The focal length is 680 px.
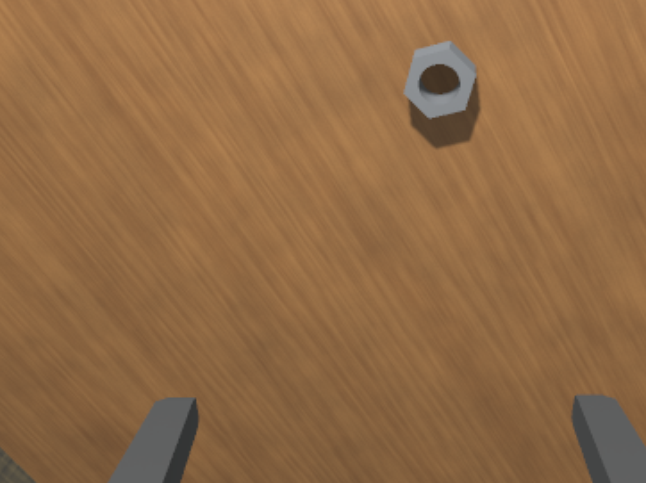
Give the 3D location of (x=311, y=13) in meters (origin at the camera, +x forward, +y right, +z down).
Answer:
(0.340, -0.006, -0.116)

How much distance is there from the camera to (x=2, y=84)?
396mm

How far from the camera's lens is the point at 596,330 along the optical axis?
0.402 meters

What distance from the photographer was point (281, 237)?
41.2 cm

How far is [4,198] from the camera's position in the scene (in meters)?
0.437

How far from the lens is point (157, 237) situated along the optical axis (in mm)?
429

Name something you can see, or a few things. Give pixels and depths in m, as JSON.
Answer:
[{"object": "nut", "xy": [430, 98], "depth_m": 0.339}]

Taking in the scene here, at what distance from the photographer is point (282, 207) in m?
0.401

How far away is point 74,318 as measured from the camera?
0.476 meters

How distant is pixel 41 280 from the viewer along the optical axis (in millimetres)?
465
